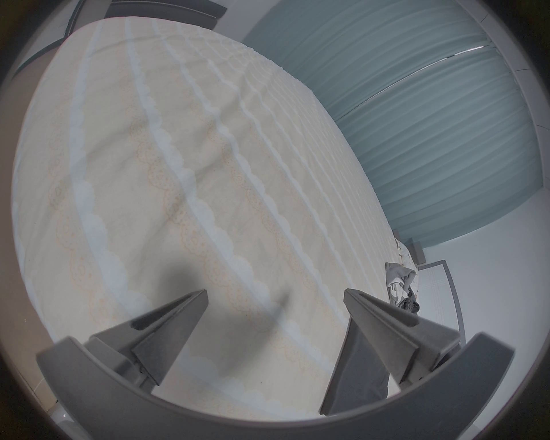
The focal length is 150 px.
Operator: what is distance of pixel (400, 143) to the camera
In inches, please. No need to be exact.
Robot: 39 in
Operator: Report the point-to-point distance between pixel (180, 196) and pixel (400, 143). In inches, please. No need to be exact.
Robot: 64 in
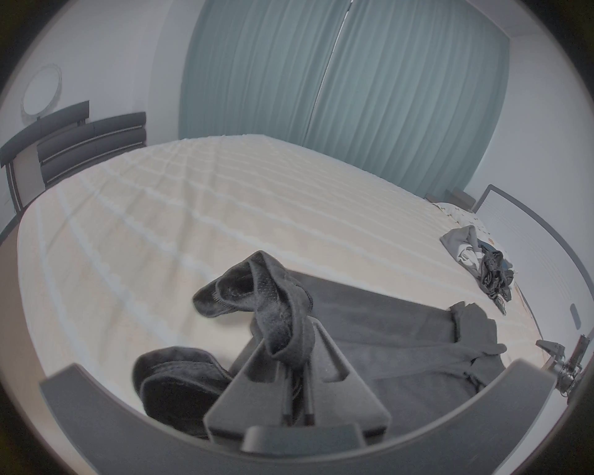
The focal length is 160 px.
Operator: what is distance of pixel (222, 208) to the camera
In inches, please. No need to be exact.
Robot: 10 in
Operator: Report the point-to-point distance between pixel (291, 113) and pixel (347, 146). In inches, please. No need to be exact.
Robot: 23 in
